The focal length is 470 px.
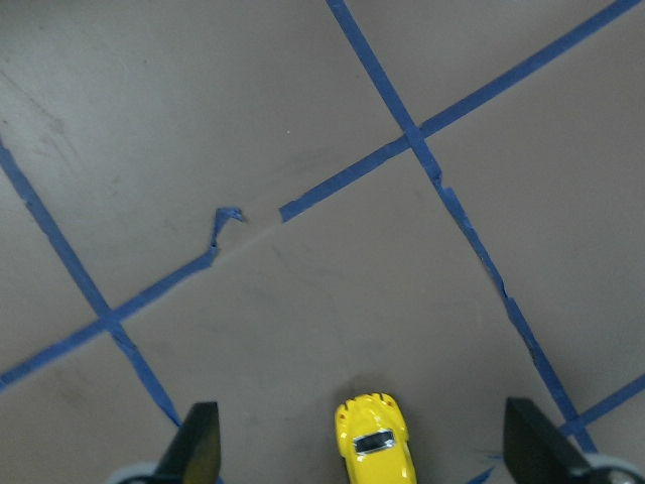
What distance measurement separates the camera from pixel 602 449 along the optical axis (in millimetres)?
335

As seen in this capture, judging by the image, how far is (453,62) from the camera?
314 millimetres

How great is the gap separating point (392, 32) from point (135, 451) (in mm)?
337

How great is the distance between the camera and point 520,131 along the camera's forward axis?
318 mm

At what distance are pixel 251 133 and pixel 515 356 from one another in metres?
0.24

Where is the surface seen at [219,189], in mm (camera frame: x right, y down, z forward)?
(-74, -34, 314)

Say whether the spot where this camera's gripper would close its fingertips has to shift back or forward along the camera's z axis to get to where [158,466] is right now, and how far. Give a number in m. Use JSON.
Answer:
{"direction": "back", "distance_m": 0.048}

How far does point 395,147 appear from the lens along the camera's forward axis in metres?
0.32

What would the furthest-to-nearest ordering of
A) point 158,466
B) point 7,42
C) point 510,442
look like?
1. point 7,42
2. point 510,442
3. point 158,466

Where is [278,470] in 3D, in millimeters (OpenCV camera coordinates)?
(-35, 164, 329)

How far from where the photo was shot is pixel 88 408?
0.32 m

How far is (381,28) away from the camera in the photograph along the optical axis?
0.31 m

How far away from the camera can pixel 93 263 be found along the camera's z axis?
314 millimetres

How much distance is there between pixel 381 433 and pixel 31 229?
0.27m

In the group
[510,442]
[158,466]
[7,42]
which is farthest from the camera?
[7,42]

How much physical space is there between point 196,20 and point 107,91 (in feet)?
0.25

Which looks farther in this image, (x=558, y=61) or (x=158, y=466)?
(x=558, y=61)

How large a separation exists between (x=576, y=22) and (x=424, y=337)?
239 mm

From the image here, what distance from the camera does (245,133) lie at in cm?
31.3

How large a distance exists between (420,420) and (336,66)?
9.97 inches

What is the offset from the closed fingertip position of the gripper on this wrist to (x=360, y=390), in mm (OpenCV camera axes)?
(12, 47, 168)

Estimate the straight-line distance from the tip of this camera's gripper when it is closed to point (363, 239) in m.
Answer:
0.17

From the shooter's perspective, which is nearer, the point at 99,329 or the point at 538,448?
the point at 538,448

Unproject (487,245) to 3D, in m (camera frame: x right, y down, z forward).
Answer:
(0.110, 0.005, 0.323)

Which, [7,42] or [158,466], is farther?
[7,42]

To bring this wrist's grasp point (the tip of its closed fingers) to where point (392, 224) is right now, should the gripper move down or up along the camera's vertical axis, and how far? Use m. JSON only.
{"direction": "up", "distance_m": 0.070}

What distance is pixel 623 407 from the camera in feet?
1.09
